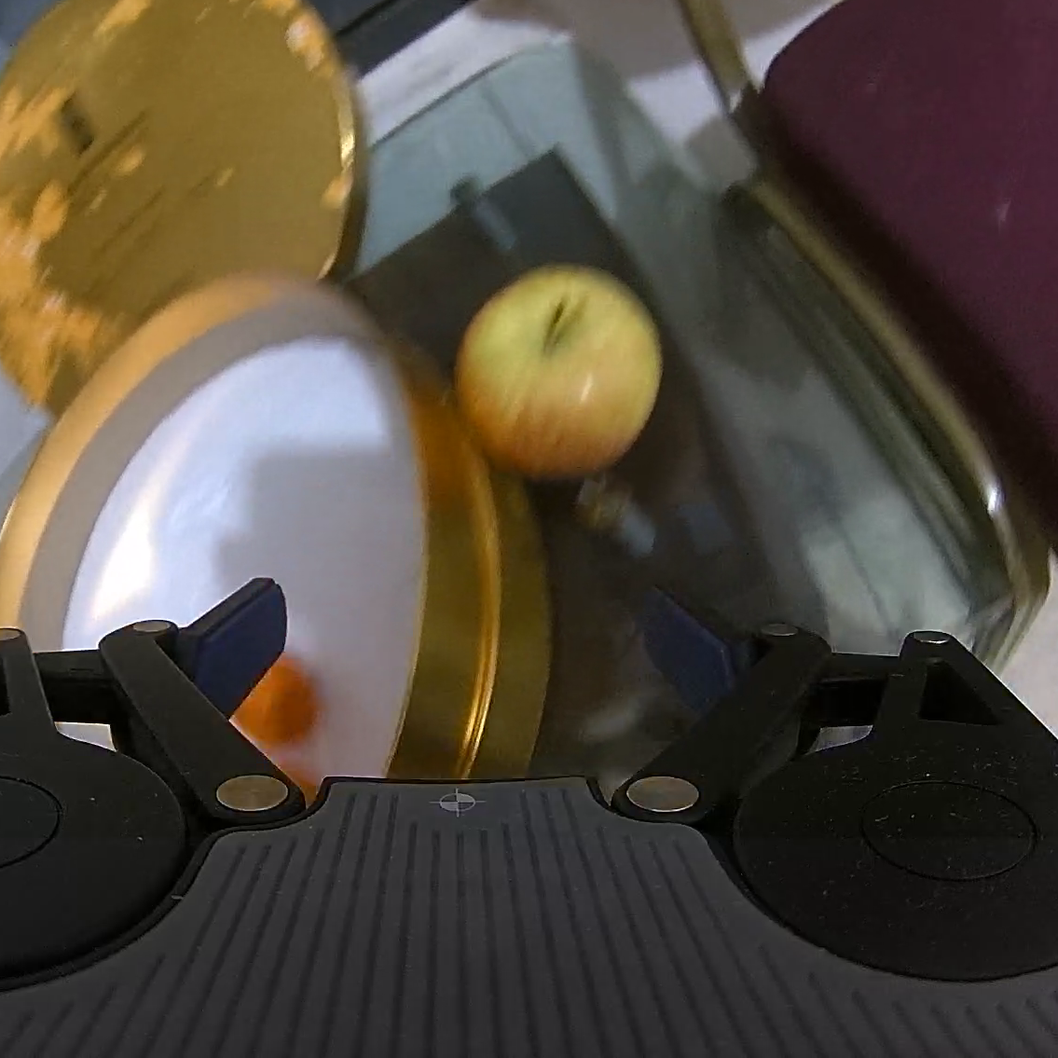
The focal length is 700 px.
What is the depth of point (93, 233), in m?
0.394
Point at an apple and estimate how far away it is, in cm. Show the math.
Location: (556, 369)
Edges: (558, 266), (558, 478)
Span in pixels = 478 - 266 = 212 px
True span ≈ 8.1 cm
Depth = focal length · true span / span in pixels = 700 · 8.1 / 212 = 26.7 cm
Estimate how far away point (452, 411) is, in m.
0.264
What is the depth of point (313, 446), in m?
0.352
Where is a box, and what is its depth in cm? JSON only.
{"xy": [460, 553], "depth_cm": 22.9}
